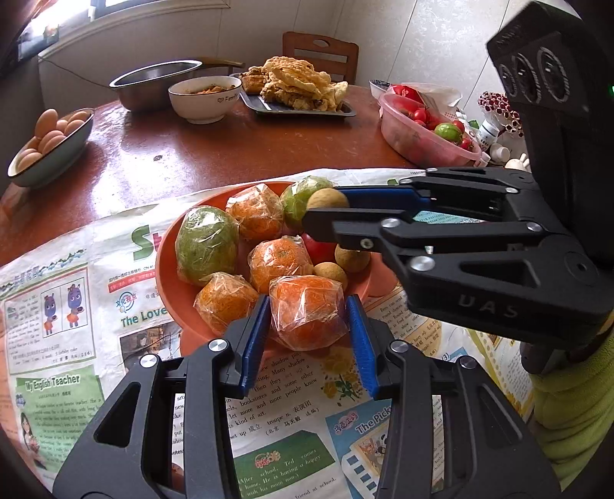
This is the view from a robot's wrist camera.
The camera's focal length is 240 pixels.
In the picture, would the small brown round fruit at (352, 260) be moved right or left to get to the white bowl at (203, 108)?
left
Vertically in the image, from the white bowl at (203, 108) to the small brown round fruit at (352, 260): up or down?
down
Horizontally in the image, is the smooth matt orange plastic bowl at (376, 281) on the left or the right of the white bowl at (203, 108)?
right
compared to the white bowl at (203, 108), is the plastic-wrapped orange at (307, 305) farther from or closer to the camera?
closer
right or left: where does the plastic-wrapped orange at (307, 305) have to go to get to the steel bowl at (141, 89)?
left
